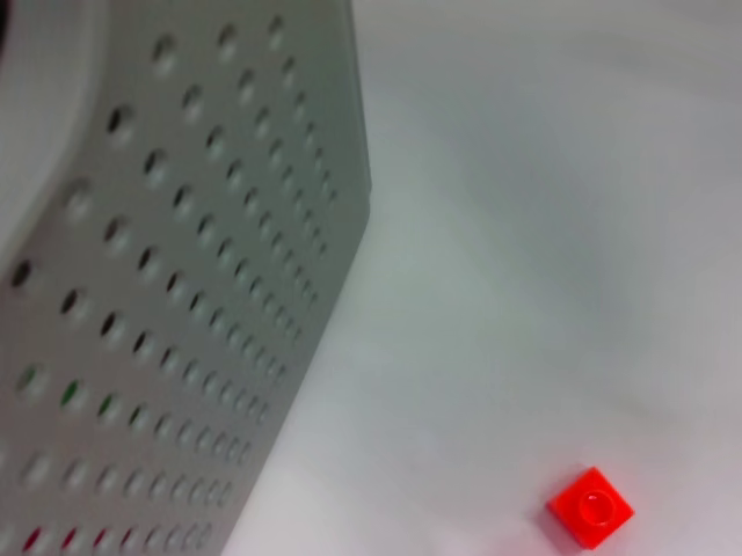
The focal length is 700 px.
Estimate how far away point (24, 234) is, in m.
0.07
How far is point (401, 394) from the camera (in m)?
0.21
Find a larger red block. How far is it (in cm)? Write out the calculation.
Position in the image: (591, 509)
Endpoints: (567, 528), (614, 488)
Apparent span = √((614 - 567)² + (528 - 488)²) = 62 px
Real span ≈ 1.7 cm
Depth = focal length × real span / apparent span = 700 × 1.7 / 62 = 19.2 cm
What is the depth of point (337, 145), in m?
0.17
